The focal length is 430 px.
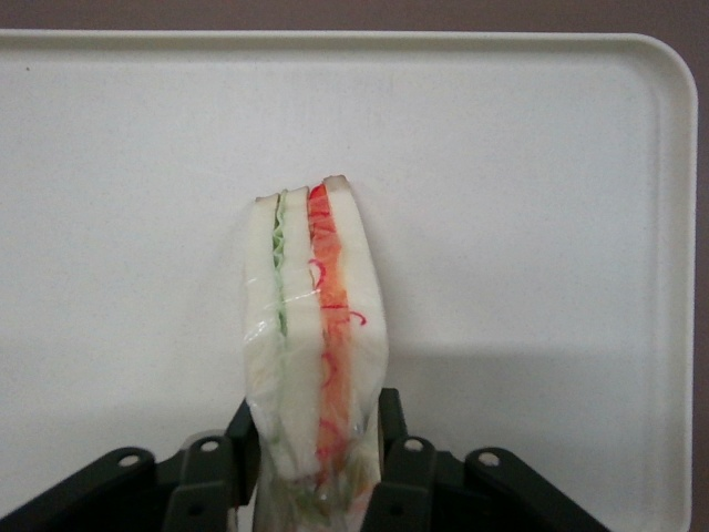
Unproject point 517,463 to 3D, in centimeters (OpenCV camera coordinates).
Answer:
(4.0, 4.8, 10.7)

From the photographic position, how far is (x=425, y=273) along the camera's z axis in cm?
21.4

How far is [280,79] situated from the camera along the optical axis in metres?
0.211

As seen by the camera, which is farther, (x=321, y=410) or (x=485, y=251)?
(x=485, y=251)

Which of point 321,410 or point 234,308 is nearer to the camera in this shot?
point 321,410

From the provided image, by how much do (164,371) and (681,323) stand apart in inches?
10.27

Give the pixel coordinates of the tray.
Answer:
[532,166]

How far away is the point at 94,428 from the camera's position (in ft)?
0.699

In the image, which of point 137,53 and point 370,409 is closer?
point 370,409

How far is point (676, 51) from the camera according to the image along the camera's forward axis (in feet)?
0.702

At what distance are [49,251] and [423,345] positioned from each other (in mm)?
191

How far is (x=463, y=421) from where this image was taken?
0.706 feet

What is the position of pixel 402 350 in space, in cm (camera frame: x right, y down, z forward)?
(2.2, 3.9, 21.4)

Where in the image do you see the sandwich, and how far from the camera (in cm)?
[316, 321], 13.6 cm

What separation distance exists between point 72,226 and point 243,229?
0.084 m

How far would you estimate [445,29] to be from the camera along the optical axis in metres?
0.212

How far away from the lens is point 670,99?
8.39 inches

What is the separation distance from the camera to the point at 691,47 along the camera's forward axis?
0.701 ft
